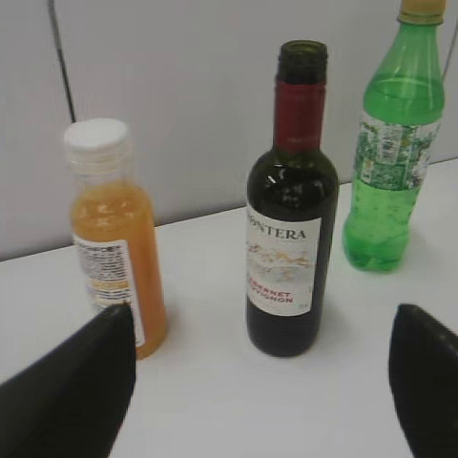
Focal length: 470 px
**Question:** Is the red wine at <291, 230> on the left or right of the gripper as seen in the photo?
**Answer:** My answer: right.

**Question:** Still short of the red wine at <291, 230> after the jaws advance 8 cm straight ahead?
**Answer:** Yes

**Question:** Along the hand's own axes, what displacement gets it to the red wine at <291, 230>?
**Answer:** Go 1.8 cm right, 2.5 cm down and 13.7 cm forward.

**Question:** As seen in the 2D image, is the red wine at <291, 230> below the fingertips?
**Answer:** No.

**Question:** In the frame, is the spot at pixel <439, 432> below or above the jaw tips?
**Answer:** In the frame, the spot at pixel <439, 432> is below the jaw tips.

